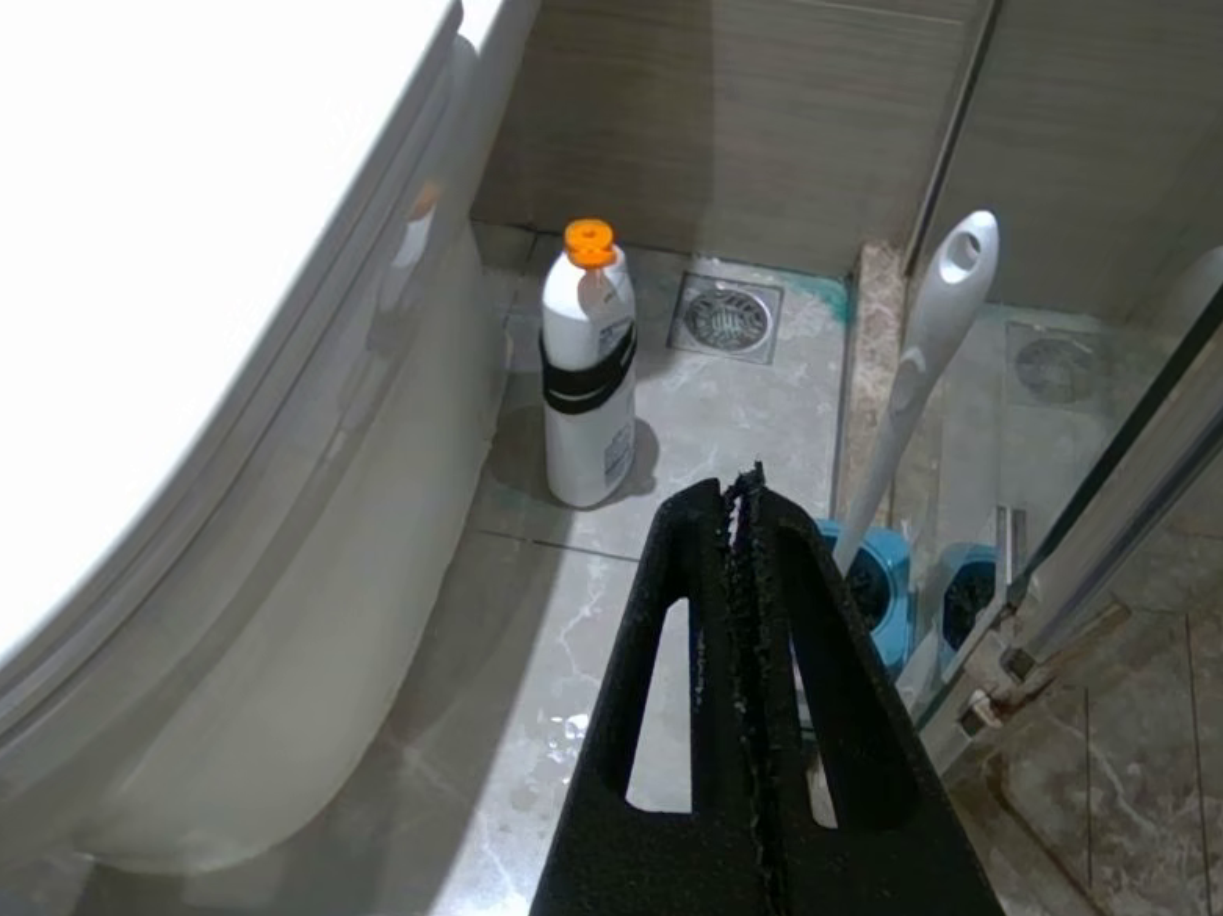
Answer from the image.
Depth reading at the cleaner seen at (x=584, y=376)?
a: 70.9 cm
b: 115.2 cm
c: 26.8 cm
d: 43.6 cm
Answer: a
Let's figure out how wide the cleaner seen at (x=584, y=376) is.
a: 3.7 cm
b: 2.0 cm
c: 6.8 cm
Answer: c
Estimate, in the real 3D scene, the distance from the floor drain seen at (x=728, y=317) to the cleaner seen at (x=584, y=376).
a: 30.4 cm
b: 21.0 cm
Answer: a
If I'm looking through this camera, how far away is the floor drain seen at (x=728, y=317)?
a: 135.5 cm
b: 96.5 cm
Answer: b
